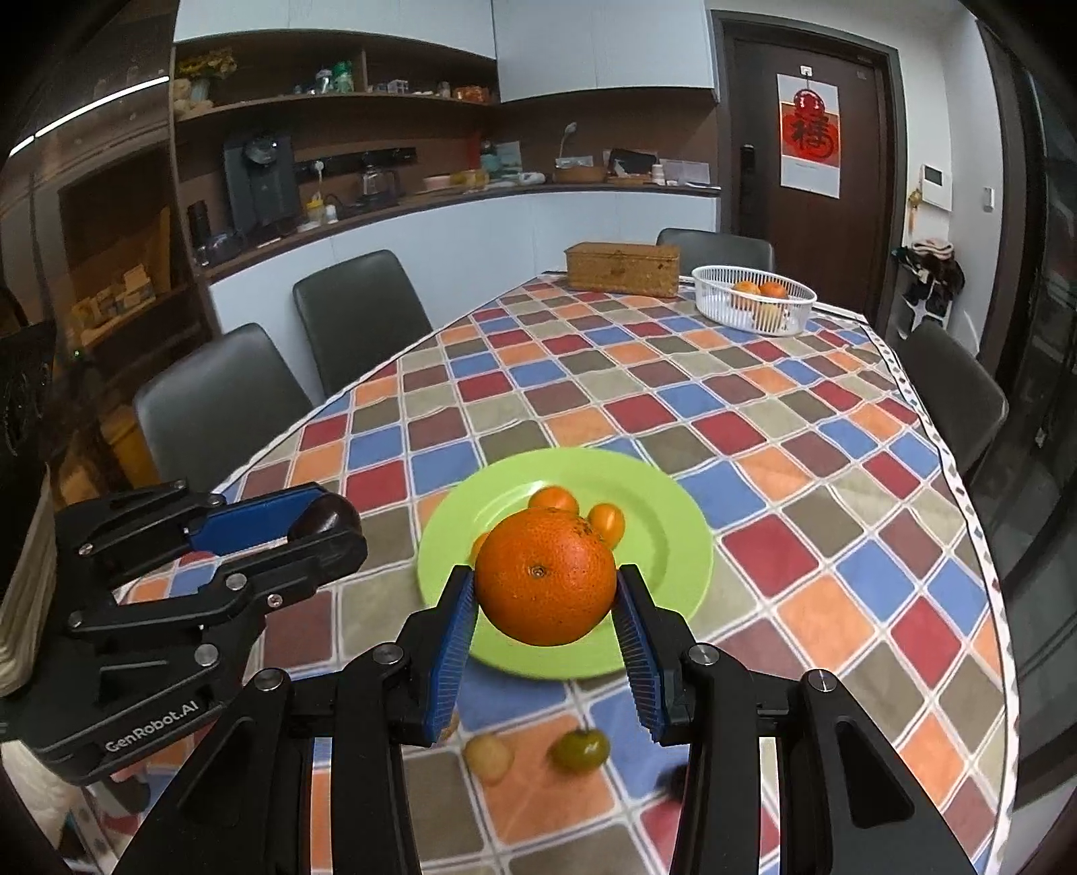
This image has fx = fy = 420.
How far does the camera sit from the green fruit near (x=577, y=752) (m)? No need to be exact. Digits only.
0.18

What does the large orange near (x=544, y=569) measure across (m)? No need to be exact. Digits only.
0.04

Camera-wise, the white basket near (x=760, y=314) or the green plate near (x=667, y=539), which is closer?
green plate

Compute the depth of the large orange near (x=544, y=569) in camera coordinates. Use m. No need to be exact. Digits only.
0.10

